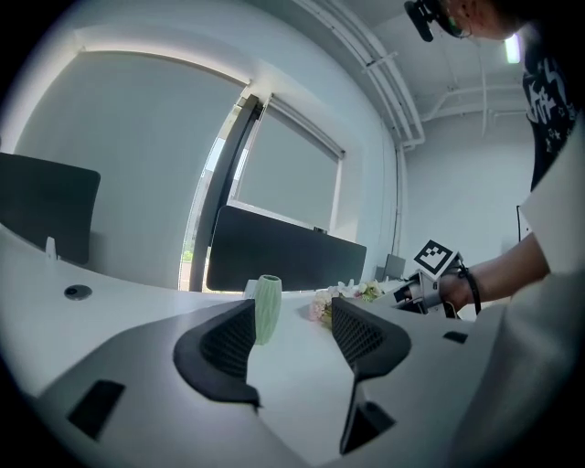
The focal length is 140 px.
Question: How far is the spot at x=351, y=118 from where the picture was taken? Roughly is fine. Reply in plain English.
Answer: Maybe 80 cm.

Question: Which sits closer to the camera, the vase at x=268, y=309 or the spot at x=187, y=303, in this frame? Reply in plain English.
Answer: Should be the vase at x=268, y=309.

Question: What's the distance from my viewpoint to the spot at x=261, y=113? Roughly is fine. Reply in plain English.
Answer: Approximately 62 cm.

Question: Determine whether the spot at x=335, y=175 or the spot at x=196, y=120 is closer to the camera. Reply in plain English.
Answer: The spot at x=196, y=120 is nearer the lens.

Question: I'd like the distance from the camera to the spot at x=356, y=167. Roughly is fine. Reply in plain English.
Answer: I'd estimate 89 cm.

Question: What depth does the camera see the spot at x=370, y=234 at? Roughly is fine. Reply in plain English.
Answer: Its depth is about 99 cm.

Question: Taking depth into account, what's the distance between the spot at x=335, y=175 and the vase at x=268, y=309? Roughly is fine. Reply in plain English.
Answer: Straight line: 104 cm.

Question: Measure the spot at x=370, y=234 to the spot at x=187, y=303, straight line. Roughly is fine. Reply in plain English.
Answer: Roughly 114 cm.

